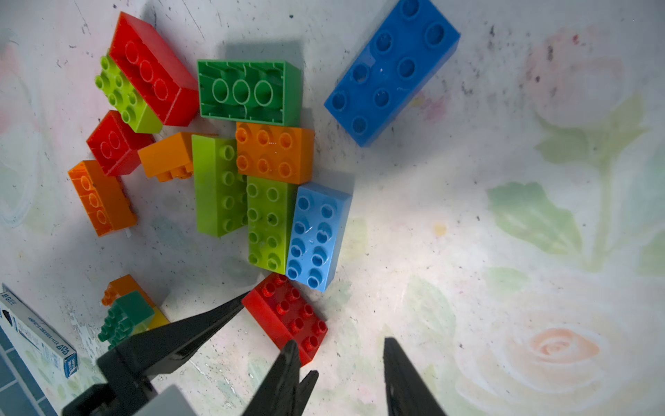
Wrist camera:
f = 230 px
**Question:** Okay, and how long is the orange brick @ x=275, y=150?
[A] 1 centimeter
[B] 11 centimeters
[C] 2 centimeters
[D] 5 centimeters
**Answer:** [D]

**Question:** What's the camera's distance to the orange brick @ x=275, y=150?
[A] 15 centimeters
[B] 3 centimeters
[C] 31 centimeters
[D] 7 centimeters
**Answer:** [A]

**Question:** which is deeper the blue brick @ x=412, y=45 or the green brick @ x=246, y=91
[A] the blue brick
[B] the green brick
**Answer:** [B]

